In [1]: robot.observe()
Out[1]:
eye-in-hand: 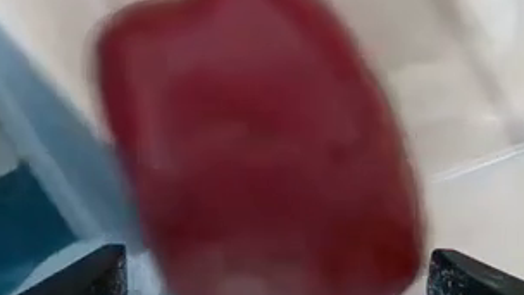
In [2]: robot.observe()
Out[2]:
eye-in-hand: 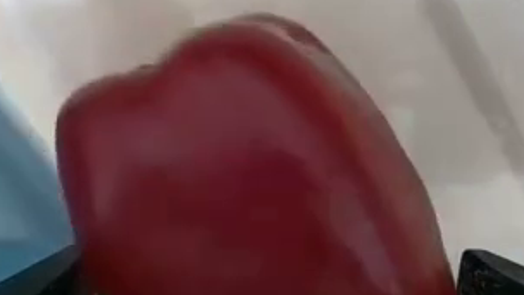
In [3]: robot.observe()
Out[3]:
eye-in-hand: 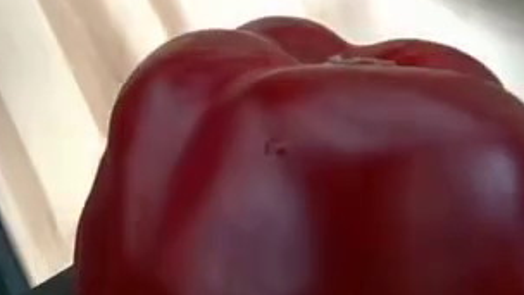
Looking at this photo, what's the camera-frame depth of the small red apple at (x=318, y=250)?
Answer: around 2.2 in
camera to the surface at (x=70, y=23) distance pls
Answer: around 9.5 in
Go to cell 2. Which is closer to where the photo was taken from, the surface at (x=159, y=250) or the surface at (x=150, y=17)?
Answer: the surface at (x=159, y=250)
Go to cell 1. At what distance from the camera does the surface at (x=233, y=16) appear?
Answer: around 3.9 in
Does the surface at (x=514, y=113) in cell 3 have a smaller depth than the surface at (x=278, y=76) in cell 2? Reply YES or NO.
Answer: YES
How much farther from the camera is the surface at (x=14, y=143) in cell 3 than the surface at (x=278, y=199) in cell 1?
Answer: 5.3 in
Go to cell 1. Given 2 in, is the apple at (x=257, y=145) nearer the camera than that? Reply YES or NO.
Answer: NO
